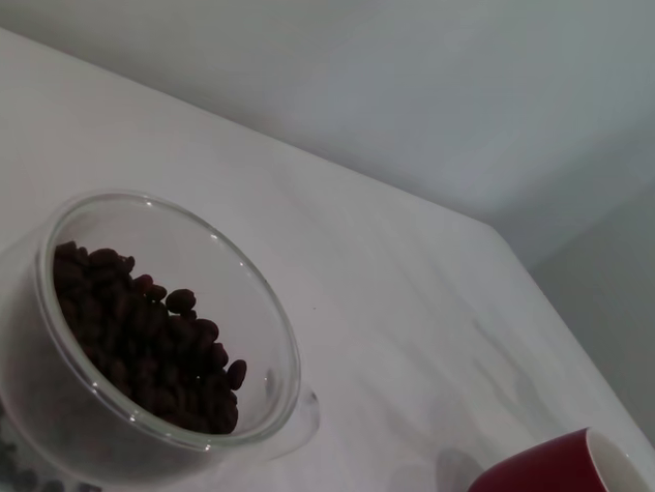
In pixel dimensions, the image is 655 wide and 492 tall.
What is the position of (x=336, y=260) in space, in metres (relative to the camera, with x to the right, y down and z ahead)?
(0.007, 0.011, 0.469)

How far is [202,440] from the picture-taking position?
0.528 ft

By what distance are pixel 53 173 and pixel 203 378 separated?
16.0 cm

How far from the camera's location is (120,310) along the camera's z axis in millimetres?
189

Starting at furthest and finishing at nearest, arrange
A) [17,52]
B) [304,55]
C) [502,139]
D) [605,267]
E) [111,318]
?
[605,267]
[502,139]
[304,55]
[17,52]
[111,318]

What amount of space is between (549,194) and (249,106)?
0.555 m

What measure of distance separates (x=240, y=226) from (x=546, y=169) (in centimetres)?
56.5

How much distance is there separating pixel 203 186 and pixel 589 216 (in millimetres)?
813

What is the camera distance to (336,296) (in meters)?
0.433

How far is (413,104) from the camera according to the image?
595 mm

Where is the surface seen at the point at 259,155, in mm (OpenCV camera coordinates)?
(-53, -70, 486)

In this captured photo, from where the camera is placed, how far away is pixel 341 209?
0.539 metres

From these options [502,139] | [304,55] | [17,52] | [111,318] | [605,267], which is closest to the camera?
[111,318]

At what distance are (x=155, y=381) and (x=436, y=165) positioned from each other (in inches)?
22.25

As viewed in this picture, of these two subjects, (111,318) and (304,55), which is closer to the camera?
(111,318)

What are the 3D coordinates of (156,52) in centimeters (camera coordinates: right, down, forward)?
(-11.3, -12.9, 42.2)

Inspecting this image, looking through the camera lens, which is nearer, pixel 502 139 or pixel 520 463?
pixel 520 463

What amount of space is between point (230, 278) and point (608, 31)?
0.566 meters

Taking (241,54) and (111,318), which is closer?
(111,318)

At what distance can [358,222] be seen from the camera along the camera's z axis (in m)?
0.548

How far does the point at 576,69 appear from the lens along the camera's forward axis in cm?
67.3

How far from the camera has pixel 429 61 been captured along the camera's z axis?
0.555 meters

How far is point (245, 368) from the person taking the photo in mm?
205
